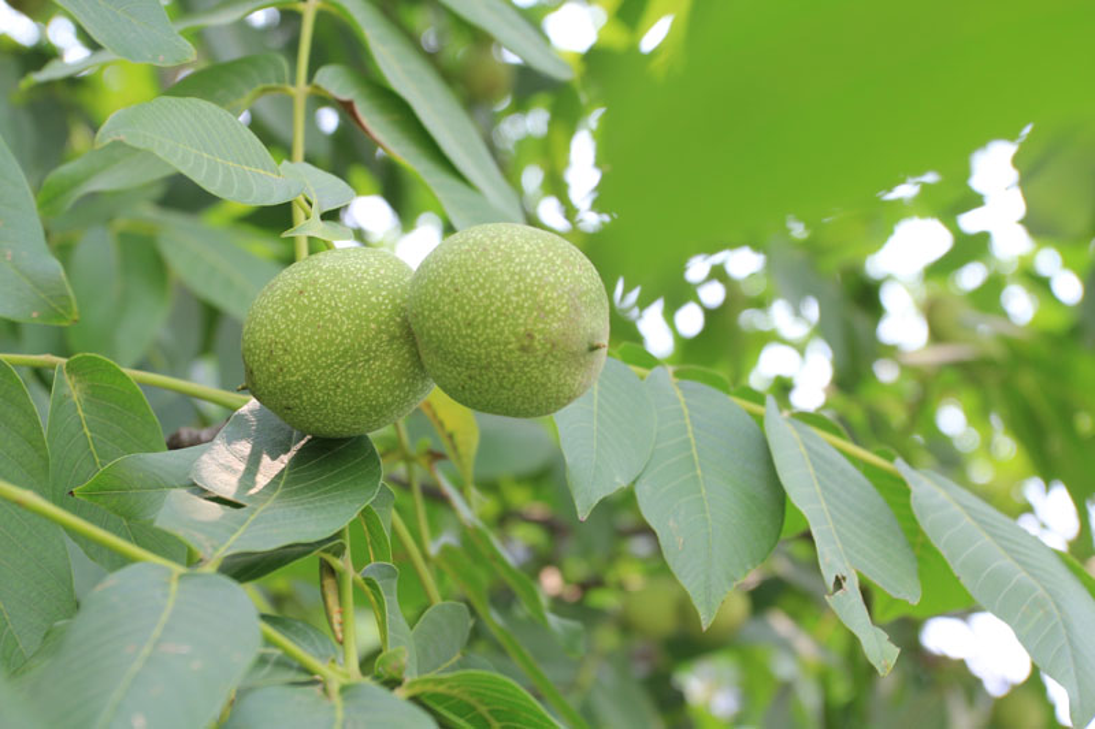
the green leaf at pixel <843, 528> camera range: 37.6 centimetres
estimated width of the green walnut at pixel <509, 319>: 4.5 centimetres
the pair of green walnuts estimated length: 8.6 centimetres
